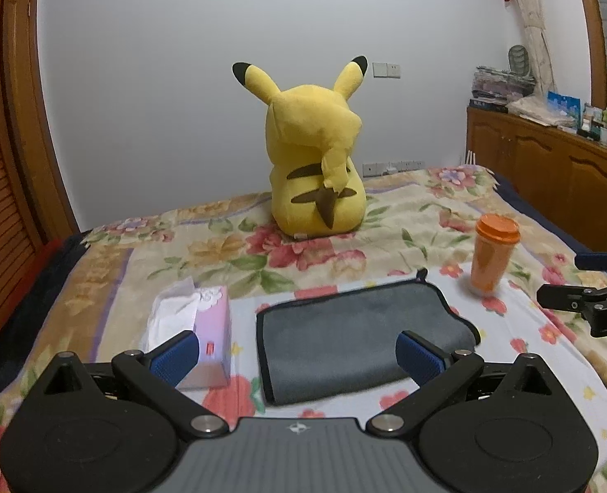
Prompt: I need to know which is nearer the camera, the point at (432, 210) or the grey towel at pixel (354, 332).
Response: The grey towel at pixel (354, 332)

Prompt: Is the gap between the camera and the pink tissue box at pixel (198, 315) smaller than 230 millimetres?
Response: No

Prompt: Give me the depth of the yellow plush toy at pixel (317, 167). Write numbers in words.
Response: Six hundred sixty-eight millimetres

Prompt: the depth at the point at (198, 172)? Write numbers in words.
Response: One thousand five hundred seventy-three millimetres

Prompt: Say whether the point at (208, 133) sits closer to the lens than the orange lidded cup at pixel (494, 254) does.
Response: No

